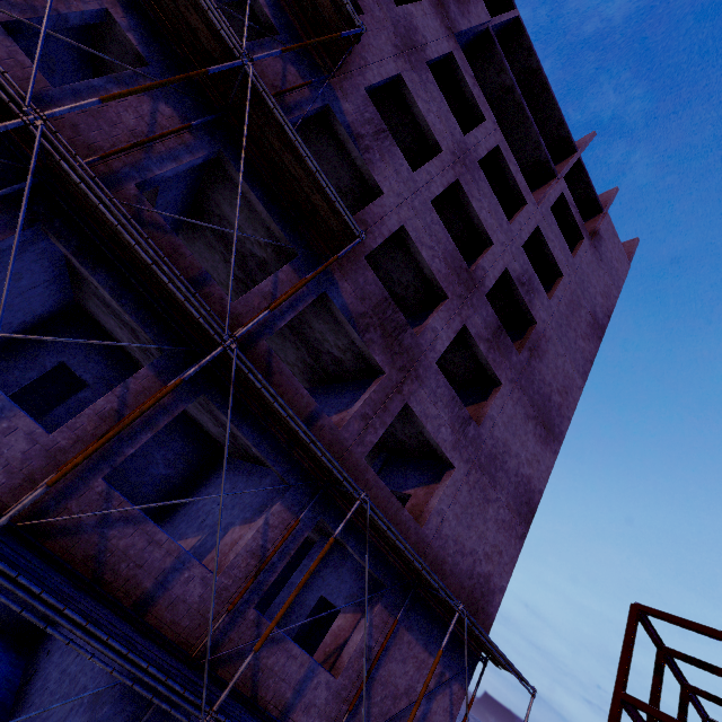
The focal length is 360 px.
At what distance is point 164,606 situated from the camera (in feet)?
21.6

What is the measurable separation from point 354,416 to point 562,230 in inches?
725

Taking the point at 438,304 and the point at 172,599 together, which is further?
the point at 438,304

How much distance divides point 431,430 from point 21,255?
10873 mm

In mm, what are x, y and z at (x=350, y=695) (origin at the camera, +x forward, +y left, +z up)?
(8461, 251, -7840)

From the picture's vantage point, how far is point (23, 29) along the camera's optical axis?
668 centimetres

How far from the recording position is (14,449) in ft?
18.8

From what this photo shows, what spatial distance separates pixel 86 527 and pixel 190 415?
25.3 feet

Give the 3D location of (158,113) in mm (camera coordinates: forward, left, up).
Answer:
(7668, 4301, 5260)

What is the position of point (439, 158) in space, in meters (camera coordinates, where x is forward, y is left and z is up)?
(13.15, -2.86, 7.38)

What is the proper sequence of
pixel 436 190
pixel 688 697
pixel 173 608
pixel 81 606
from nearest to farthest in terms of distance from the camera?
1. pixel 81 606
2. pixel 173 608
3. pixel 436 190
4. pixel 688 697

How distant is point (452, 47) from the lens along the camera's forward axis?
1463 centimetres

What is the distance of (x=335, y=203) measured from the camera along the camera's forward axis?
26.0 ft

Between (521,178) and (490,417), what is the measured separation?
447 inches

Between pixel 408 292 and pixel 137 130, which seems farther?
pixel 408 292

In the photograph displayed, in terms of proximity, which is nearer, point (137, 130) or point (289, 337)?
point (137, 130)

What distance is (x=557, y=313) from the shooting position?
1688cm

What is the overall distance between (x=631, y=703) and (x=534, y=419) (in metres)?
13.4

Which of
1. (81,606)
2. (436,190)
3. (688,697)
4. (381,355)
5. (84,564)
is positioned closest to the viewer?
(81,606)

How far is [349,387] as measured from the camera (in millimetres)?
12523

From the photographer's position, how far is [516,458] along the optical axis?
13477 millimetres

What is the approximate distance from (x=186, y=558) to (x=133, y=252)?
574cm

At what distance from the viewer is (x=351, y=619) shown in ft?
32.3
